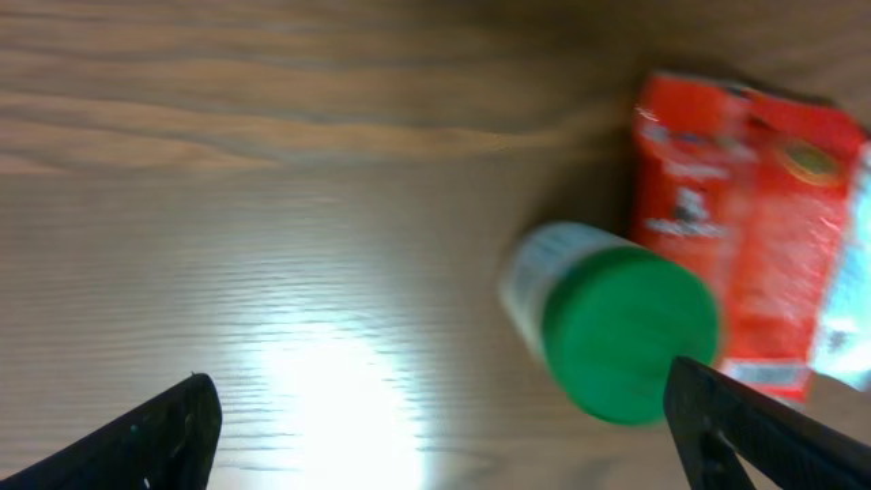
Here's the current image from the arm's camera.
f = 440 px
If the lid must end up exactly halfway across the photo, which way does it travel, left or right?
A: right B: left
Answer: B: left
Pulling the lid to centre it in the picture: is the trailing edge its left or right side?
A: left B: right
Answer: B: right
A curtain is raised over the photo from its bottom edge. Which of the red snack packet at (751, 151) or the lid gets covered first?
A: the red snack packet B: the lid
Answer: B: the lid
If a scanner read this picture from top to bottom, which of the red snack packet at (751, 151) or the lid would get scanned last?
A: the red snack packet B: the lid
Answer: B: the lid
